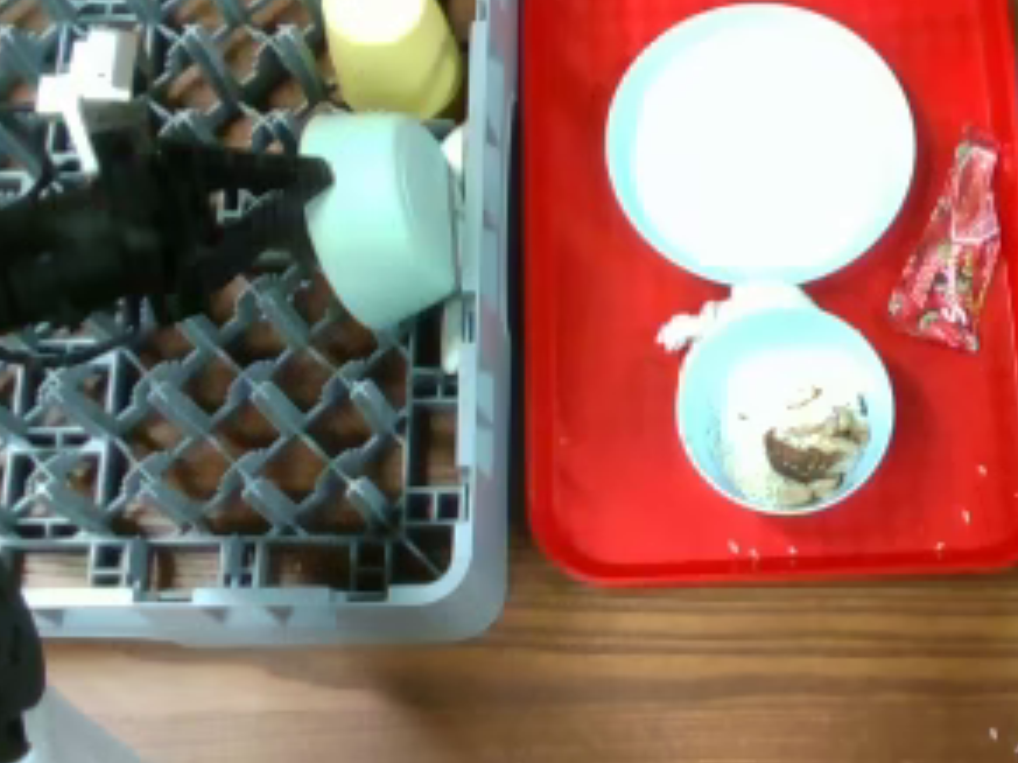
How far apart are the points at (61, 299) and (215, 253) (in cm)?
7.2
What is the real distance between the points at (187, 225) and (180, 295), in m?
0.040
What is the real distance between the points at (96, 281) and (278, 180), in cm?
10.3
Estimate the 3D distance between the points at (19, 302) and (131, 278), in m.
0.051
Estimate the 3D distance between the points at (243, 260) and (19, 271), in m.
0.104
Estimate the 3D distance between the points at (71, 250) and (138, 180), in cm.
4.4
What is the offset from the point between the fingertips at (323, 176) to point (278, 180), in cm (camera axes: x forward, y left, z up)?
-0.5, 2.1, -0.2
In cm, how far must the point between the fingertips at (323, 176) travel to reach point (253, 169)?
3.5
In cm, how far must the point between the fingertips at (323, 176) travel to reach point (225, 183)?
4.8
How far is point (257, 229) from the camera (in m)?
0.771
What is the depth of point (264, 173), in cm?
78.5
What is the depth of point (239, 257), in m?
0.775
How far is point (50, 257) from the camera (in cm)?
73.0
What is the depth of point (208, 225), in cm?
76.5
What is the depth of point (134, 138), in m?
0.734
